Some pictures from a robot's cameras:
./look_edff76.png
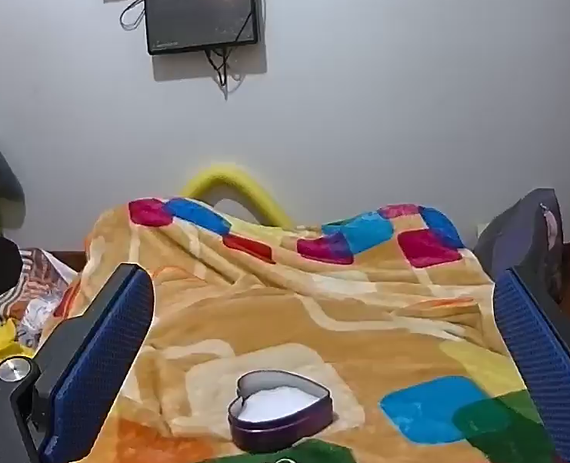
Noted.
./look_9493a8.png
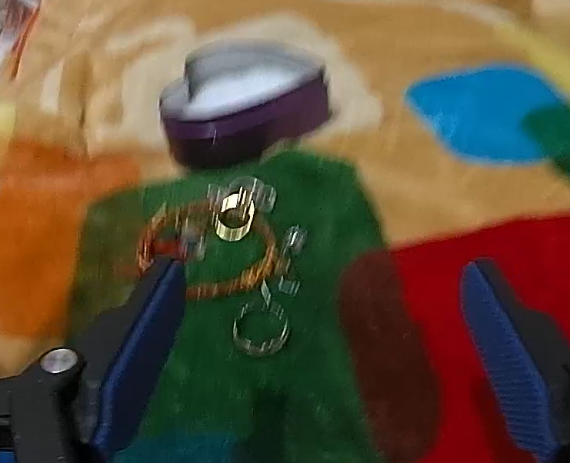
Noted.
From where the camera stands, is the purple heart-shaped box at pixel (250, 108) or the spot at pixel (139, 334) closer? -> the spot at pixel (139, 334)
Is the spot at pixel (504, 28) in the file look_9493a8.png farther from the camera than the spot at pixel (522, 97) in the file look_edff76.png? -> no
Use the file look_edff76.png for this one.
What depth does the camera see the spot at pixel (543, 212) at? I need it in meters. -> 1.44m
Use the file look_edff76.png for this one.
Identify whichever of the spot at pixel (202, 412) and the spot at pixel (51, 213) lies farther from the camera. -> the spot at pixel (51, 213)
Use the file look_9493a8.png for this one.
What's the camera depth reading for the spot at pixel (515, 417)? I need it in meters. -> 0.08m
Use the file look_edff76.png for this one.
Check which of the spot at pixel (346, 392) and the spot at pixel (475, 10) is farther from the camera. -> the spot at pixel (475, 10)
